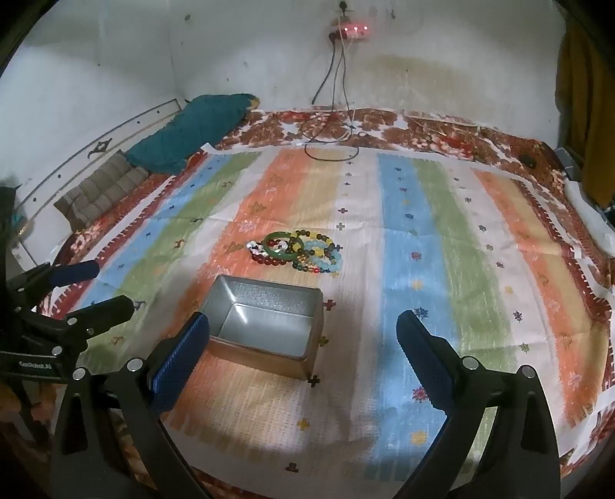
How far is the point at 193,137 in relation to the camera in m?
0.78

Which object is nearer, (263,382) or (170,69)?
(263,382)

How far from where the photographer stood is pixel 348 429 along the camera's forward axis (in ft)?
0.65

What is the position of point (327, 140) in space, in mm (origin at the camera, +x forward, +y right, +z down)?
(778, 76, -395)

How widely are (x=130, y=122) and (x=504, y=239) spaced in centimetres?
144.7

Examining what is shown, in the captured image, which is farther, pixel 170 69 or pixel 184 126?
pixel 170 69

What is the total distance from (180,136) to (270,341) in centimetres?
87.5

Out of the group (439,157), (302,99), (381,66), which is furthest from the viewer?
(302,99)

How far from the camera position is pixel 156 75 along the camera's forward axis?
0.80 meters

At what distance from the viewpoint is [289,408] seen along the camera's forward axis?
223 millimetres

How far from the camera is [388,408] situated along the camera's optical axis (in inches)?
8.34

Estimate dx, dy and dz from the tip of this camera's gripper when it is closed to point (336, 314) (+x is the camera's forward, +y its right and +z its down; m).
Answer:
(0.187, 0.040, 0.051)

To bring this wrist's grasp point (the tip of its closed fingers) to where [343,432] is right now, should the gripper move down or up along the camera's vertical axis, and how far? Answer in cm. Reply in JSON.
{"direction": "down", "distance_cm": 15.5}

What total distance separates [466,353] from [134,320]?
510 mm

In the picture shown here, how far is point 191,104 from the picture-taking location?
92.2 cm

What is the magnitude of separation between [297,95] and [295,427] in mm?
1176

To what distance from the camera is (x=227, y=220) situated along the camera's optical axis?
0.48m

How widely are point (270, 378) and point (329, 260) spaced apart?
0.21 meters

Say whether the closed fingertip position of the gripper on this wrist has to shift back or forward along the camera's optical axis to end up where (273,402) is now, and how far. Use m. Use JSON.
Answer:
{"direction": "forward", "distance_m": 0.099}

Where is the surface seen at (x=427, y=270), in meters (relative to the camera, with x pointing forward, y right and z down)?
(0.352, 0.199, 0.032)

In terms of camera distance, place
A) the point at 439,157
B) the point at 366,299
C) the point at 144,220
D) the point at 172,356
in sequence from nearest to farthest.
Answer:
the point at 172,356, the point at 366,299, the point at 144,220, the point at 439,157

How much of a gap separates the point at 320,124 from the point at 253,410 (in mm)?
956

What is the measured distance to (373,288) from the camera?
0.34 m

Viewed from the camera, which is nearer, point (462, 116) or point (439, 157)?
point (439, 157)

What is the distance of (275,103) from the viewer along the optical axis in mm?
986

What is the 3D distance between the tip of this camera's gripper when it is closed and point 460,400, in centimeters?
9.2

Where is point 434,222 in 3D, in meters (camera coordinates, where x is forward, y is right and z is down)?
(0.436, 0.263, -0.060)
